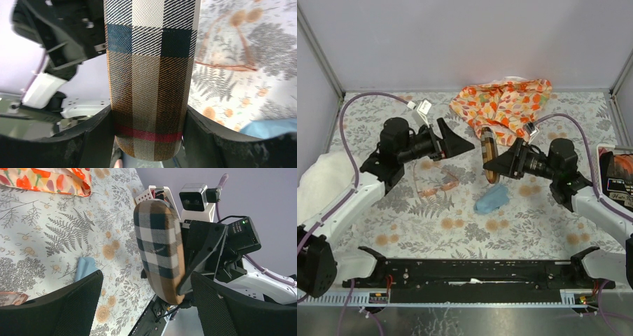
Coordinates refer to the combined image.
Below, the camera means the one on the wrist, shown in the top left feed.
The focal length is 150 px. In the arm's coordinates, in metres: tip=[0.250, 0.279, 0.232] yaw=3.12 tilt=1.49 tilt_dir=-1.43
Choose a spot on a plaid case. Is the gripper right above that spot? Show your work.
Plaid case: pixel (151, 69)
Where the gripper would land: (272, 127)
Error right in the picture ≈ 0.054 m (as if seen from straight overhead; perspective puts the point's pixel left of the landing spot)
Error up in the picture ≈ -0.002 m
Picture right, in the arm's axes = (cos(yaw), sin(yaw)) = (cos(3.12), sin(3.12)) = (-1.000, 0.022)
Picture up, in the arm's axes = (-sin(yaw), cos(yaw)) = (-0.022, -1.000)
Move = error right × picture right + error up × picture up = 0.054 × (-1.000, 0.022) + (-0.002) × (-0.022, -1.000) = (-0.054, 0.003) m
New position = tip + move = (0.250, 0.279) + (-0.054, 0.003) = (0.196, 0.282) m
Length of the move = √((-0.054)² + 0.003²) = 0.054 m
Lined up (within 0.02 m)? 0.054 ≥ 0.02, so no
